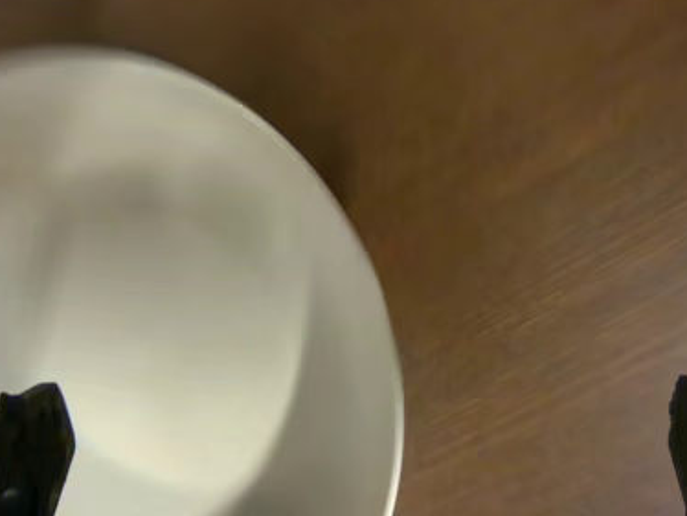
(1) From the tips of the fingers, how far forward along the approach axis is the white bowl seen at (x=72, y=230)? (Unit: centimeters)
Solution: 12.9
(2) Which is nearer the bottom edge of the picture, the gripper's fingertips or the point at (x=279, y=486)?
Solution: the point at (x=279, y=486)
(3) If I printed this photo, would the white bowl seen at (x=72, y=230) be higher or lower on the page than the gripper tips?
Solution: higher
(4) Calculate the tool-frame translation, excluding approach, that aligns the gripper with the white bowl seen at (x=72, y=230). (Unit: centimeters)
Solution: left 10.9, then down 3.4
